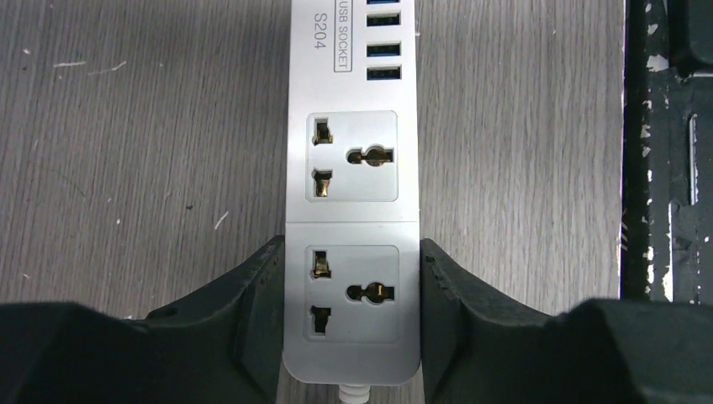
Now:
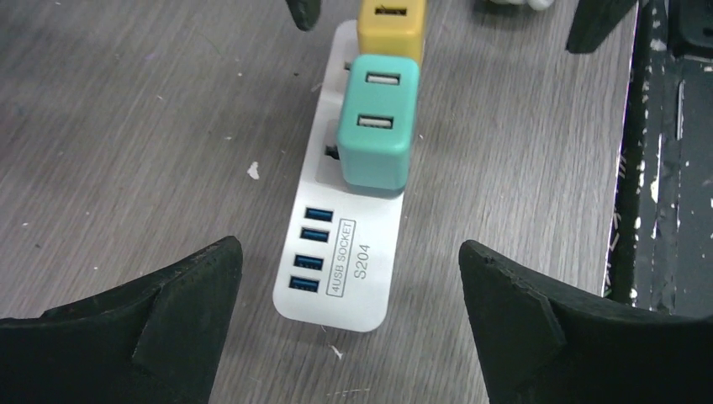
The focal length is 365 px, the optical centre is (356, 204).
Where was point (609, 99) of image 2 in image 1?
[599, 161]
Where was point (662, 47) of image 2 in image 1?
[662, 65]
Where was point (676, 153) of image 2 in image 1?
[691, 226]
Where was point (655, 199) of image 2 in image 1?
[669, 298]
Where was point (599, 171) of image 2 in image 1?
[597, 270]
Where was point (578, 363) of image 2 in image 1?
on the gripper
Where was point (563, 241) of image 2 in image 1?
hidden
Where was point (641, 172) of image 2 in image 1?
[649, 262]
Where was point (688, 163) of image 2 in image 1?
[707, 238]
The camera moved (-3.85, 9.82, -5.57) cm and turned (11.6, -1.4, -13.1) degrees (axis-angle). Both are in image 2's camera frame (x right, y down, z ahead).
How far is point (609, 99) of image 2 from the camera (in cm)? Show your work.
Same point in image 1: (599, 161)
Lens distortion: small
Without the rotation = (599, 161) rotated by (-11.6, 1.4, 13.1) degrees = (610, 293)
Disparity in y = 293 - 99 = 194 px
Pixels from centre = 293 - 204 = 89 px
Depth = (focal length × move down - pixels from centre × move ahead) / disparity = (365 × 9.82 - 89 × (-5.57)) / 194 = (3584.3 - (-495.73)) / 194 = 4080.03 / 194 = 21.0 cm
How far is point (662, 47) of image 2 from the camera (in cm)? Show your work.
Same point in image 1: (662, 65)
Lens distortion: small
Without the rotation = (662, 65) rotated by (-11.6, 1.4, 13.1) degrees = (681, 213)
Disparity in y = 213 - 47 = 166 px
Pixels from centre = 213 - 204 = 9 px
Depth = (focal length × move down - pixels from centre × move ahead) / disparity = (365 × 9.82 - 9 × (-5.57)) / 166 = (3584.3 - (-50.13)) / 166 = 3634.43 / 166 = 21.9 cm
